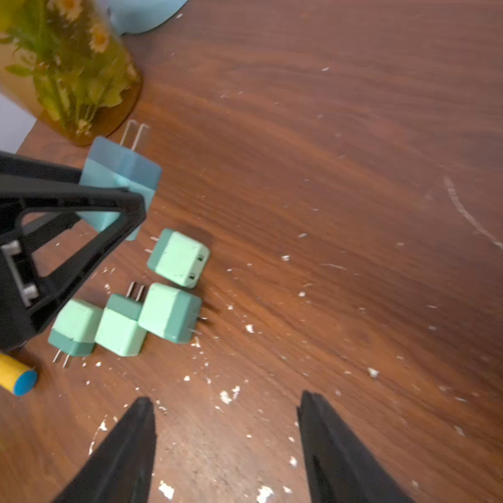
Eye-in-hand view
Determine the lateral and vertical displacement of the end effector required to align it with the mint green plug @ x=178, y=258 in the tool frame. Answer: 1.5 inches left and 1.6 inches down.
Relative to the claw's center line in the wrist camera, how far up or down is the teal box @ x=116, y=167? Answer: 2.2 inches up.
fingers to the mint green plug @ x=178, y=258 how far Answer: Around 7.4 inches.
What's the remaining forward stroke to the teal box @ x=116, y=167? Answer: Around 4.0 inches.
